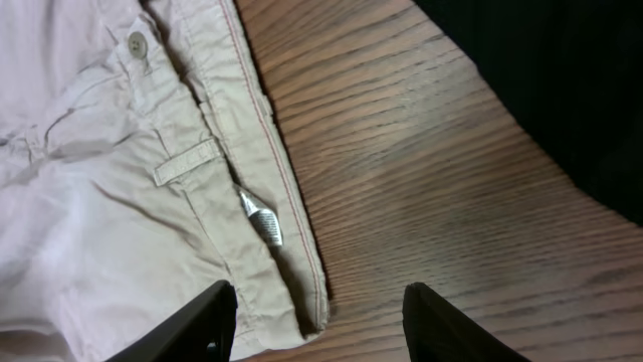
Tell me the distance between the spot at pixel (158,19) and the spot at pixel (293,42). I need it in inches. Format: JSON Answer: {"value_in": 4.1}
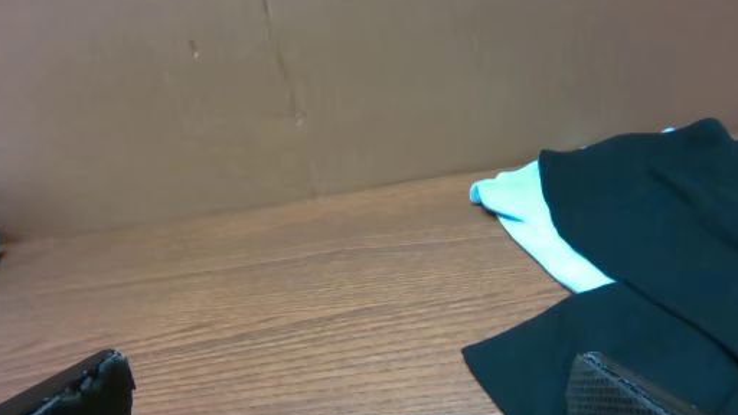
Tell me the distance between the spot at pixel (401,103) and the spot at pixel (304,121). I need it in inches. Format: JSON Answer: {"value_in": 4.9}
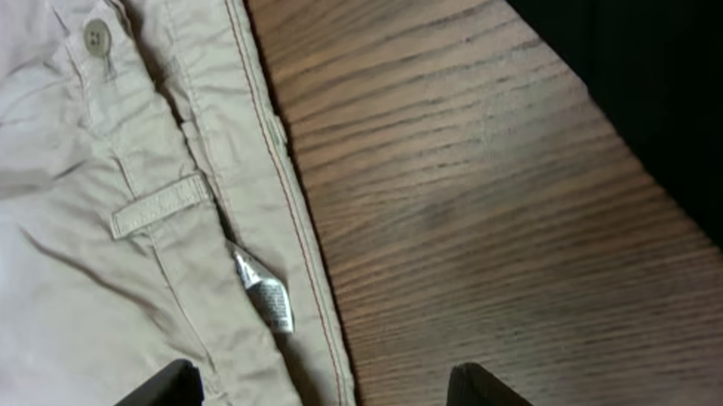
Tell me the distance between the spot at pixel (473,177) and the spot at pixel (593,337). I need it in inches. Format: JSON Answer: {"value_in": 2.8}
